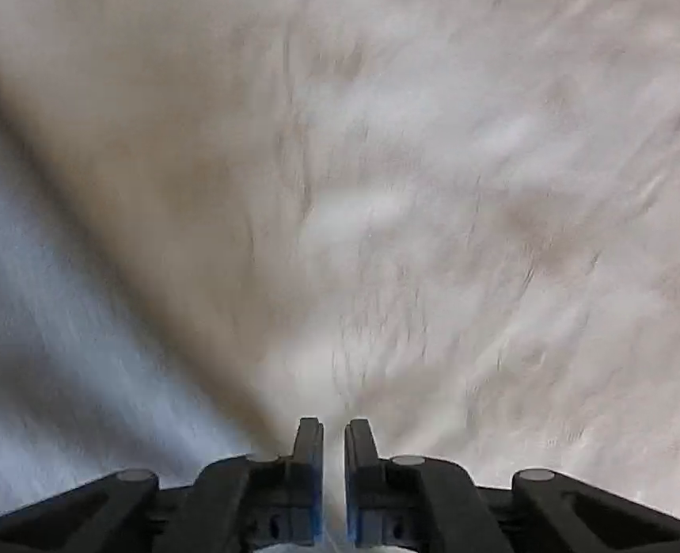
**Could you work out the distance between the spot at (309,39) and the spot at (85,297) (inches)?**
About 6.0 inches apart.

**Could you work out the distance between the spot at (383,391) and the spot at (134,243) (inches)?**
About 3.6 inches apart.

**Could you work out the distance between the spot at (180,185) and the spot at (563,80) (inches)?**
About 8.1 inches apart.

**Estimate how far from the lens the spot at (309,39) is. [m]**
0.248 metres or so.

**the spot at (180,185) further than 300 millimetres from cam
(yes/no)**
no

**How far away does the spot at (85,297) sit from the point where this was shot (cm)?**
Somewhere near 16.7 centimetres.

